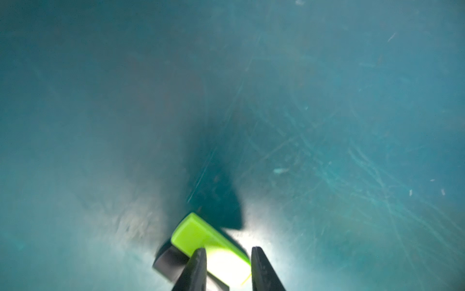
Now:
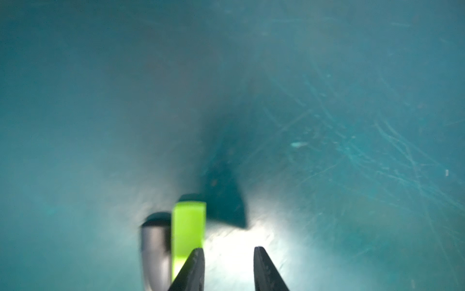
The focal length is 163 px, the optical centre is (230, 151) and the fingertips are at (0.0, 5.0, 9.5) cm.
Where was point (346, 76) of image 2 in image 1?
[322, 108]
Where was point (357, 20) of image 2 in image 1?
[330, 59]
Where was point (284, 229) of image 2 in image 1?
[269, 250]
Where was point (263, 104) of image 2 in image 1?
[246, 133]
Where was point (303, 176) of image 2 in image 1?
[286, 200]
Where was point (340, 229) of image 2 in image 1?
[320, 248]
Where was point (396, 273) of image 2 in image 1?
[372, 283]
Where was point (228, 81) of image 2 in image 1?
[213, 111]
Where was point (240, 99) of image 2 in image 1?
[224, 128]
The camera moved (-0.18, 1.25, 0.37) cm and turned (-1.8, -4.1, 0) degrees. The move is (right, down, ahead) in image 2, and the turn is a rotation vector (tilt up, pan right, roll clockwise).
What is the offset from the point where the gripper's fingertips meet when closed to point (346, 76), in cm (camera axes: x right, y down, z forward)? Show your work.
In image 1: (322, 108)
Lens distortion: small
With the camera's turn undone = (322, 108) rotated by (1.8, 4.1, 0) degrees = (339, 100)
Disparity in y = 100 - 76 = 24 px
Pixels from centre = 100 - 151 = -51 px
Depth = (focal length · move down - pixels from centre · move ahead) / disparity = (163 · 1.25 - (-51) · 0.37) / 24 = (203.75 - (-18.87)) / 24 = 222.62 / 24 = 9.3 cm
Right of the camera ≈ 6.6 cm
Down from the camera ≈ -4.1 cm
Offset = (right, down, depth) - fingertips = (6.6, -4.1, 9.3) - (0.0, 5.0, 9.5) = (6.6, -9.1, -0.2) cm
Is that point where the fingertips would close? no
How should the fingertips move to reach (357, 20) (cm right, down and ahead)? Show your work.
In image 1: (330, 59)
Lens distortion: small
With the camera's turn undone = (330, 59) rotated by (1.8, 4.1, 0) degrees = (349, 47)
Disparity in y = 47 - 20 = 27 px
Pixels from centre = 47 - 151 = -104 px
Depth = (focal length · move down - pixels from centre · move ahead) / disparity = (163 · 1.25 - (-104) · 0.37) / 27 = (203.75 - (-38.48)) / 27 = 242.23 / 27 = 9.0 cm
Right of the camera ≈ 7.0 cm
Down from the camera ≈ -6.8 cm
Offset = (right, down, depth) - fingertips = (7.0, -6.8, 9.0) - (0.0, 5.0, 9.5) = (7.0, -11.8, -0.5) cm
Is that point where the fingertips would close? no
